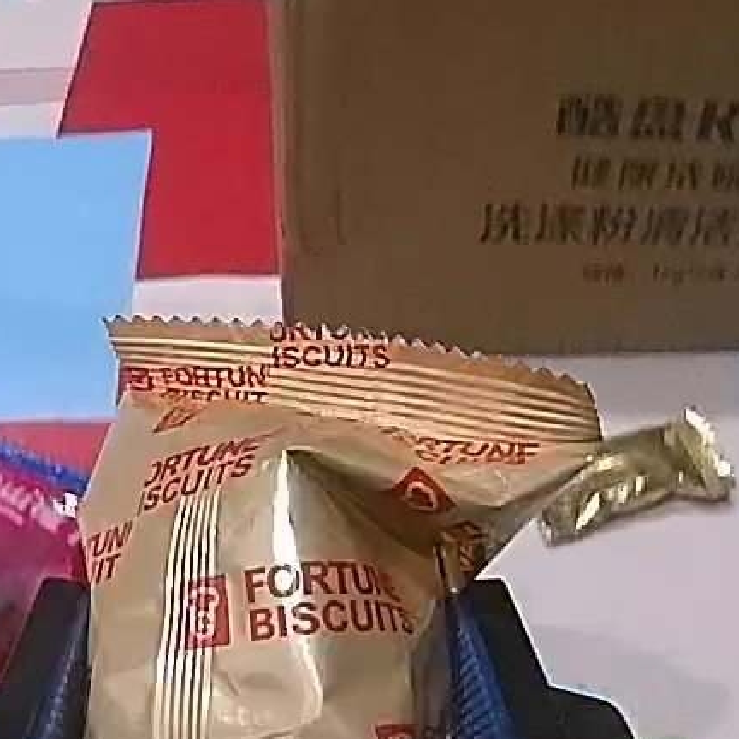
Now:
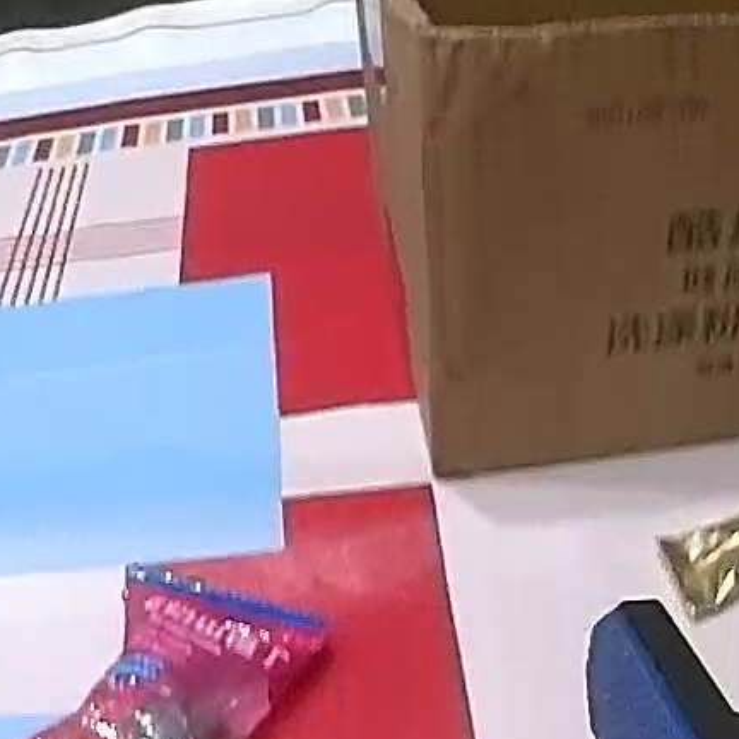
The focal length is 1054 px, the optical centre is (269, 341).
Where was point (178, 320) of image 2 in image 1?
[48, 171]
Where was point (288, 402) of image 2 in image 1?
[146, 266]
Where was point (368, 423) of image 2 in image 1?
[226, 294]
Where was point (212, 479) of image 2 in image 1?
[53, 338]
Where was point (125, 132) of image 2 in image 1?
out of view
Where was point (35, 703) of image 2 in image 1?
out of view
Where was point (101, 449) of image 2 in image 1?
out of view
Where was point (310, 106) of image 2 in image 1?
out of view
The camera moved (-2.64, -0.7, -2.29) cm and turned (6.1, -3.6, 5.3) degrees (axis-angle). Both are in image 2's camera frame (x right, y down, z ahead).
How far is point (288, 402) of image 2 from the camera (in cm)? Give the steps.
Match in image 1: (146, 266)
Lens distortion: small
Without the rotation = (146, 266) rotated by (-6.1, 3.6, -5.3) degrees = (212, 387)
Disparity in x = 212 - 288 = -76 px
Pixels from centre = 212 - 269 = -57 px
Depth = (focal length × move right - pixels from centre × move ahead) / disparity = (1054 × (-2.64) - (-57) × (-2.29)) / (-76) = (-2782.56 - 130.53) / (-76) = -2913.09 / (-76) = 38.3 cm
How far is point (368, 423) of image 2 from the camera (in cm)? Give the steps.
Match in image 1: (226, 294)
Lens distortion: small
Without the rotation = (226, 294) rotated by (-6.1, 3.6, -5.3) degrees = (293, 407)
Disparity in x = 293 - 368 = -75 px
Pixels from centre = 293 - 269 = 24 px
Depth = (focal length × move right - pixels from centre × move ahead) / disparity = (1054 × (-2.64) - 24 × (-2.29)) / (-75) = (-2782.56 - (-54.96)) / (-75) = -2727.6 / (-75) = 36.4 cm
